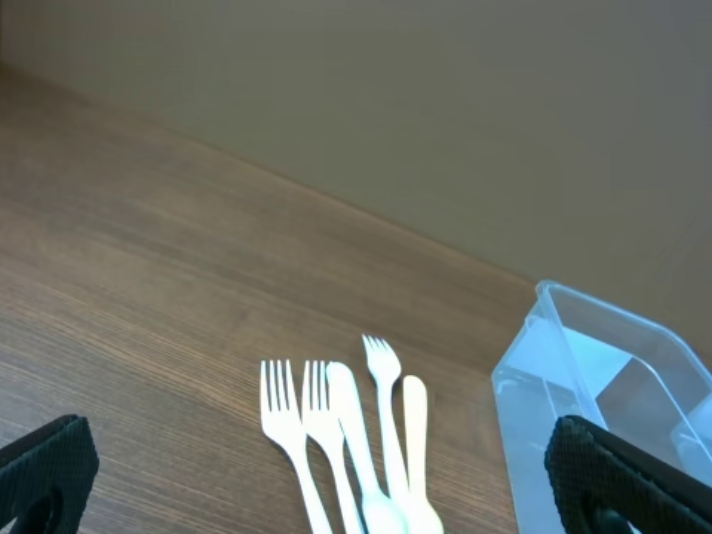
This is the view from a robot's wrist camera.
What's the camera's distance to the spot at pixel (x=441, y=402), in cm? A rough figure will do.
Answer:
About 38 cm.
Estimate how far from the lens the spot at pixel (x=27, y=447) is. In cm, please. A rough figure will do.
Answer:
It's about 7 cm away.
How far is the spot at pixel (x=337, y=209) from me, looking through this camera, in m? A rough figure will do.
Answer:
The spot at pixel (x=337, y=209) sits about 0.60 m away.
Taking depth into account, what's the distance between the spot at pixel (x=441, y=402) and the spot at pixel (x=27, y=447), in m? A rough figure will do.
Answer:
Roughly 0.34 m.
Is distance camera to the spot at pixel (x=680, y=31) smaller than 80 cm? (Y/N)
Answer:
Y
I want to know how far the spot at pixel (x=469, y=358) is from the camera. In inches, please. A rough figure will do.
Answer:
About 18 in from the camera.
